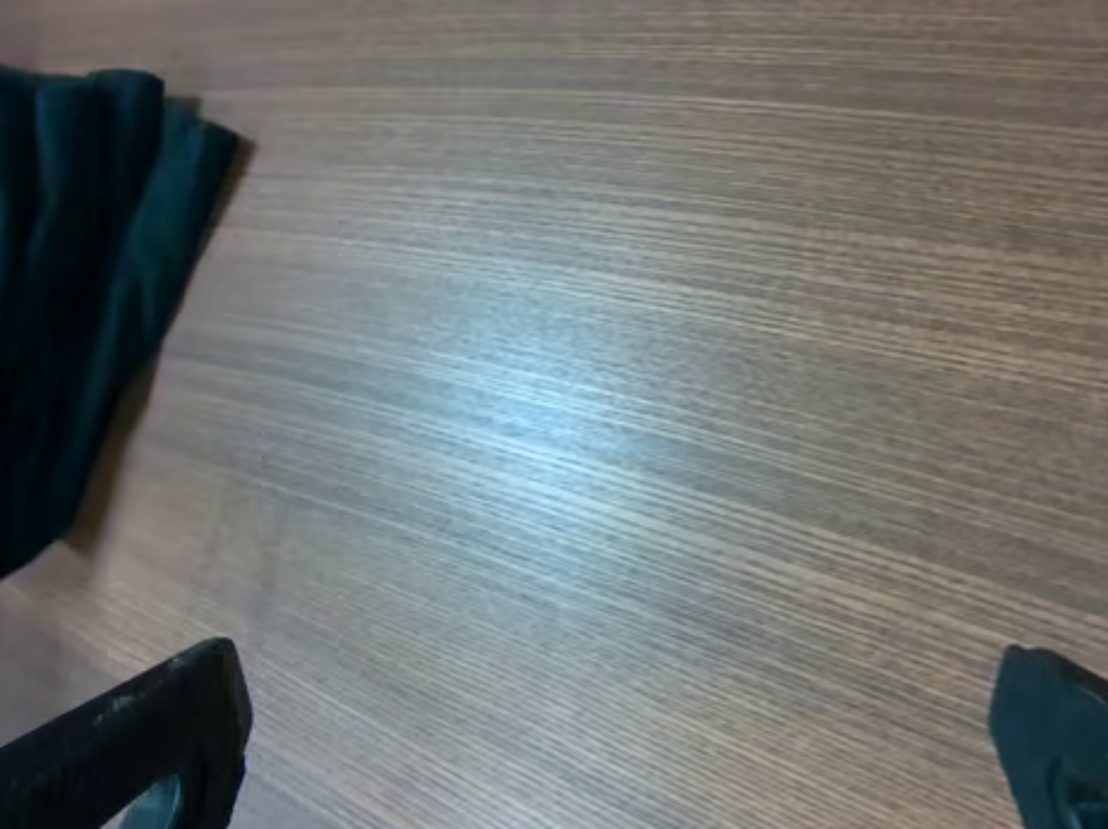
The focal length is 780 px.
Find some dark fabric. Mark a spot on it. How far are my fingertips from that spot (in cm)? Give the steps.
Where the fingertips would meet: pixel (636, 682), depth ≈ 9.5 cm
Dark fabric: pixel (51, 173), depth ≈ 37.8 cm
Forward = object depth - fingertip depth = 37.8 - 9.5 = 28.3 cm
Right of the fingertips ≈ -28.8 cm
Down from the fingertips ≈ -14.5 cm
Total distance = √(forward² + right² + down²) = √(28.3² + (-28.8)² + (-14.5)²) = 42.9 cm
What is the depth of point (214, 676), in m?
0.086
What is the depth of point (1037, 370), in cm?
21.4
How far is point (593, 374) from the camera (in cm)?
27.2
